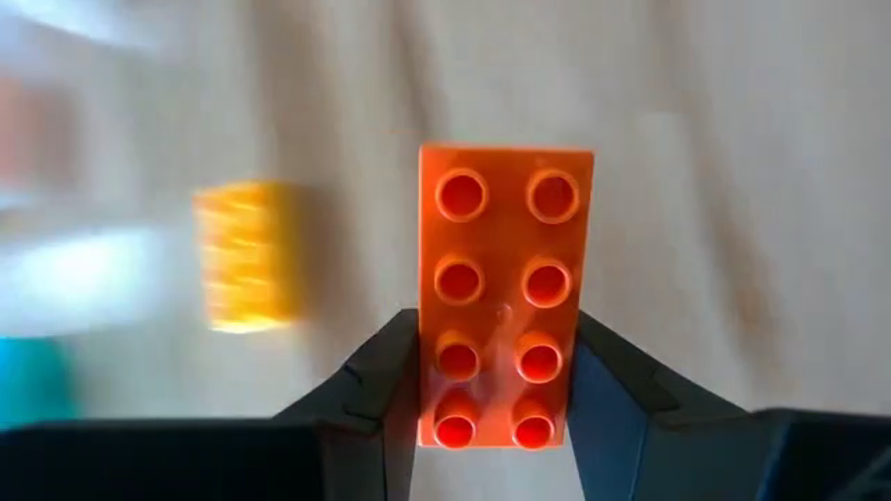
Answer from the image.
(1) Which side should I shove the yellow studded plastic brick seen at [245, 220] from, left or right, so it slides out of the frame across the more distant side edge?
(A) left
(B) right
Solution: A
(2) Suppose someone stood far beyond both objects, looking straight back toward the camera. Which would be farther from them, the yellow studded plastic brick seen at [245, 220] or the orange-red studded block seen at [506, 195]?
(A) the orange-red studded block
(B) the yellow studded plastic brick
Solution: A
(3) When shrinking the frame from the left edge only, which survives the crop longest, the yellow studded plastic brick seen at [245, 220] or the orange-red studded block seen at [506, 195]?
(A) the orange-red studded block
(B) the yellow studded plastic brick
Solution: A
